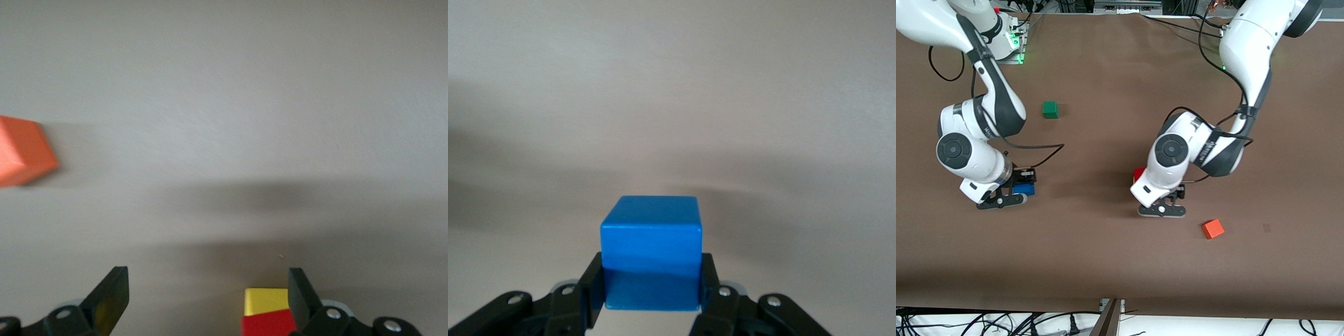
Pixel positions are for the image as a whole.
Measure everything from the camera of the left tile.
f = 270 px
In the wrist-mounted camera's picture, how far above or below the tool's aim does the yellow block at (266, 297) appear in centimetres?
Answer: Around 6.9 cm down, I think.
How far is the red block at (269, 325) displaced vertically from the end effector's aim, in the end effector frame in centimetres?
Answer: Go 6.5 cm down.
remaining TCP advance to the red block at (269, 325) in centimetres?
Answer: 4.4 cm.
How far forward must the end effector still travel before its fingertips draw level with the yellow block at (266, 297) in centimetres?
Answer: About 9.2 cm.
